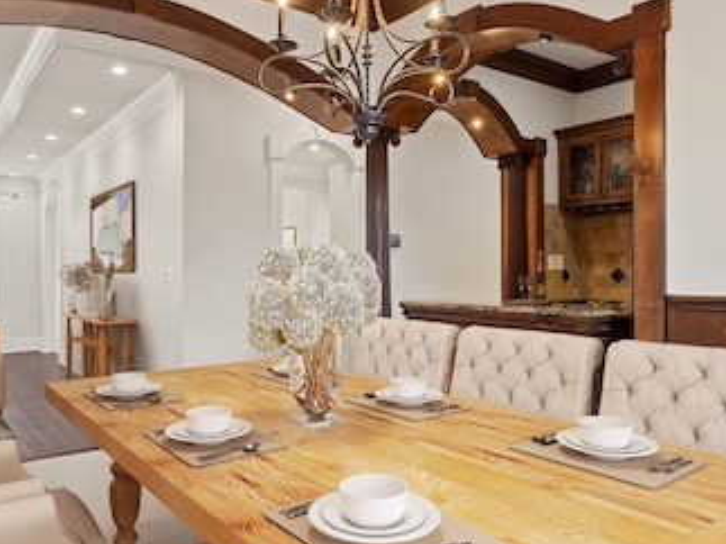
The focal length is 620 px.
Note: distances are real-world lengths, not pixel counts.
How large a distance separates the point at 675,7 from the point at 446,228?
101 inches

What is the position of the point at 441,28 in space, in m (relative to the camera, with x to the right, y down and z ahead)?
(0.22, -0.72, 1.86)

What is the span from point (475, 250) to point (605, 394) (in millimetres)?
3044

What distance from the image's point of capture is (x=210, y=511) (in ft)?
3.65

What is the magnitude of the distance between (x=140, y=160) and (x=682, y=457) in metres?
4.96

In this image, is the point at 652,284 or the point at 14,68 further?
the point at 14,68

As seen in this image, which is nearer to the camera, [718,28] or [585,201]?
[718,28]

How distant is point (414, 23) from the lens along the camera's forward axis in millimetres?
3626

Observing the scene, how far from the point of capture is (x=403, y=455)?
4.76 ft

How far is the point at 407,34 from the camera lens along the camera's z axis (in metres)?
3.69

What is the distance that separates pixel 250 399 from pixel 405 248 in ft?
9.19

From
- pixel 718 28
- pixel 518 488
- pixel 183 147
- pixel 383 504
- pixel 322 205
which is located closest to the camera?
pixel 383 504

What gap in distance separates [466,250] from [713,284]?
2651mm

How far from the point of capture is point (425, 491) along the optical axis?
48.5 inches

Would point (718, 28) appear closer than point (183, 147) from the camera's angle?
Yes

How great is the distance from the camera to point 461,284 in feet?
16.1

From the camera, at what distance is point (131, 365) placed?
5468 mm

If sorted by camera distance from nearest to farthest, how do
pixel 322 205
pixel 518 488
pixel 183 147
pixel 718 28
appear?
pixel 518 488 → pixel 718 28 → pixel 183 147 → pixel 322 205

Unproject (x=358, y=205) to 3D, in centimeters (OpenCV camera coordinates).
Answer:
(-6, -60, 565)

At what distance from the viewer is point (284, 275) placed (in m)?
1.65

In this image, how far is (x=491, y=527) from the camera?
107 centimetres

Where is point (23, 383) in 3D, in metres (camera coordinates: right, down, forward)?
(-3.57, 1.17, 6.18)

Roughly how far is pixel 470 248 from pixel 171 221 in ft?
7.77
